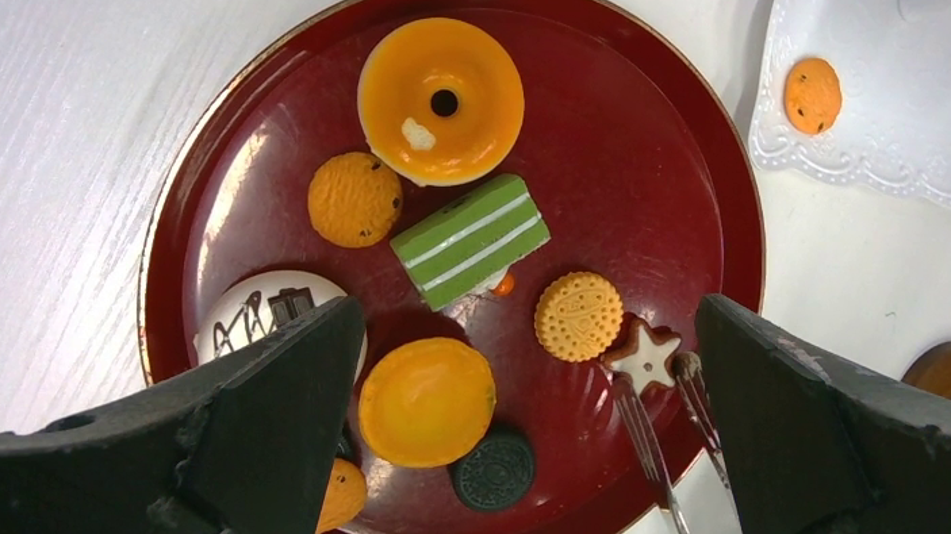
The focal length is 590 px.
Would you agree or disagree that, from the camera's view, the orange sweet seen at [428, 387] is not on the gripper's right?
agree
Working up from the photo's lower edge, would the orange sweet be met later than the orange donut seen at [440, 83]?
no
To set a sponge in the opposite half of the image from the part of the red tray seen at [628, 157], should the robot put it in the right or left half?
left
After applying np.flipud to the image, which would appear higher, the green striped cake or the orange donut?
the green striped cake
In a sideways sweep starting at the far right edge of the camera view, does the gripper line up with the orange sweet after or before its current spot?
after
